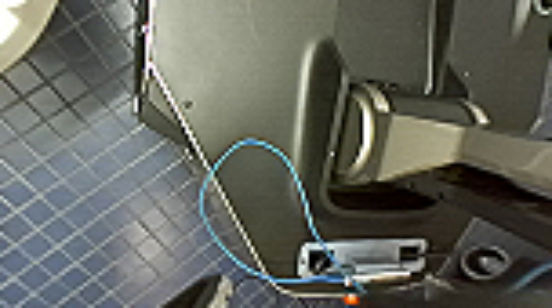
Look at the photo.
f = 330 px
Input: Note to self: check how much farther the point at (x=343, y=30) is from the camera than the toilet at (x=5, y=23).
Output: About 24.8 centimeters
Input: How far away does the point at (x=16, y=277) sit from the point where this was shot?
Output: About 63.2 centimeters
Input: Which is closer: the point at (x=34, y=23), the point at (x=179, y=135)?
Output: The point at (x=34, y=23)
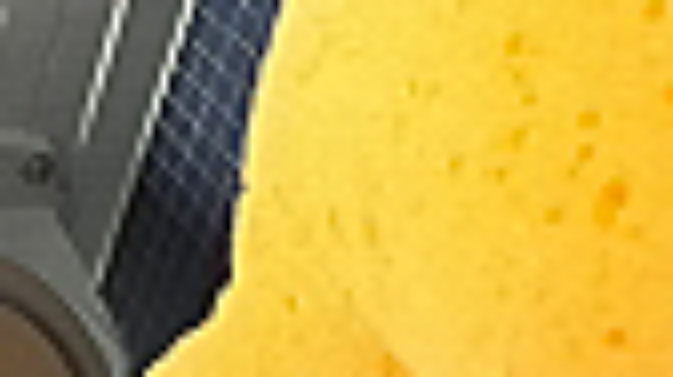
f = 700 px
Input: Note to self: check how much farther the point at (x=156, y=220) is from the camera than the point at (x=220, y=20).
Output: About 16.5 centimeters
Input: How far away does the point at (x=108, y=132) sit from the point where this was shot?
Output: About 114.1 centimeters
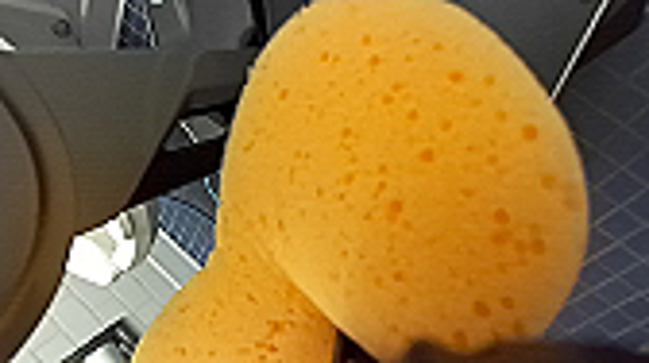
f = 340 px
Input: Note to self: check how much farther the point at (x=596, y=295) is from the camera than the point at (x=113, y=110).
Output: About 45.9 centimeters
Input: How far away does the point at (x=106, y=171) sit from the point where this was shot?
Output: About 14.5 centimeters
